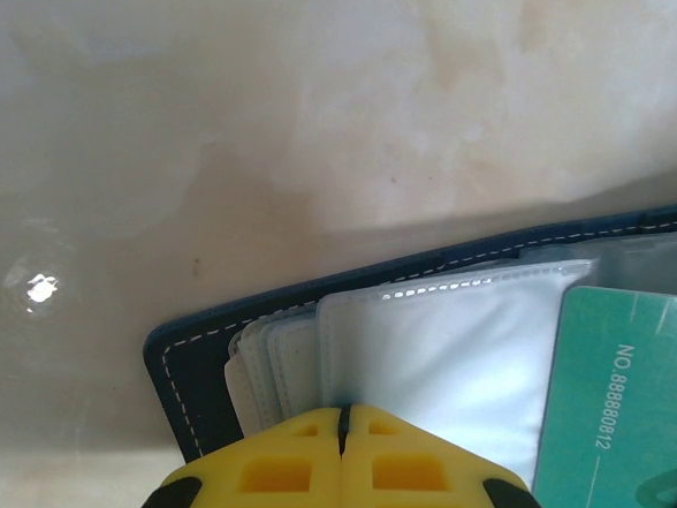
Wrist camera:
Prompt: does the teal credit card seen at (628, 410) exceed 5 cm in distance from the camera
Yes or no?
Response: Yes

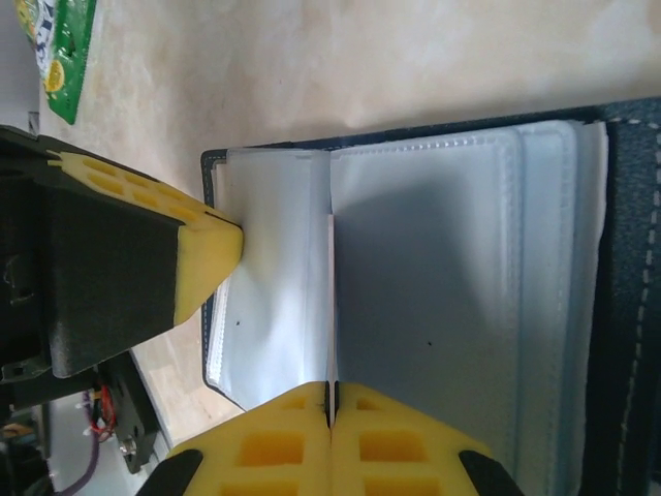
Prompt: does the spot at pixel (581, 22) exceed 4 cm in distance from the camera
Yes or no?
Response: Yes

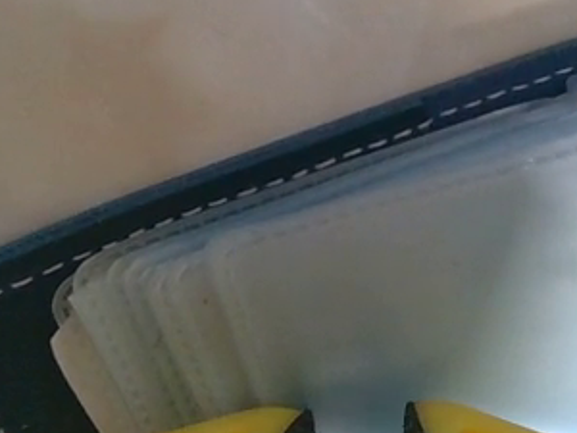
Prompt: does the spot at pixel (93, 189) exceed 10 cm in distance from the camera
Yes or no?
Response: No

